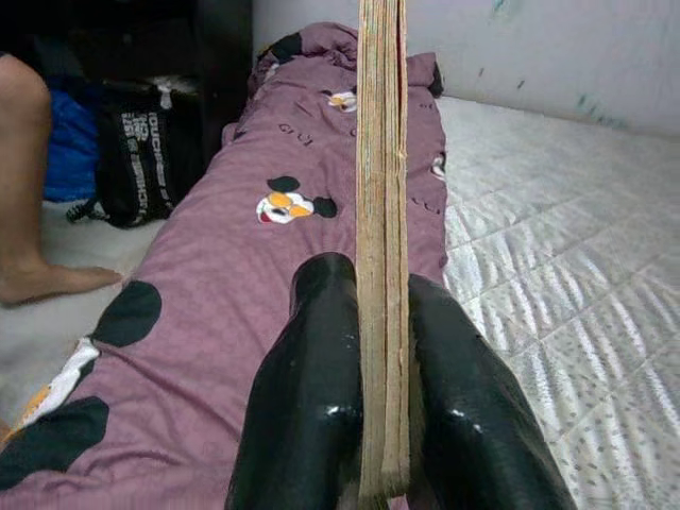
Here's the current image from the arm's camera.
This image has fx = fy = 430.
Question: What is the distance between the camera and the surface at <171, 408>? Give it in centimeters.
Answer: 40.0 cm

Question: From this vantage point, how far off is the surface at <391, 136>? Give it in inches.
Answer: 3.5 in

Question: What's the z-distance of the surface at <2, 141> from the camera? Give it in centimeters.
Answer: 77.5 cm

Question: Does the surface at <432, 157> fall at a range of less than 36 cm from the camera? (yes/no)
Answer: no

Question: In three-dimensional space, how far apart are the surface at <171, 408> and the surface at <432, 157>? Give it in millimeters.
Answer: 665 mm

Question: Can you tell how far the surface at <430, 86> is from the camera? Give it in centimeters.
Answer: 119.5 cm

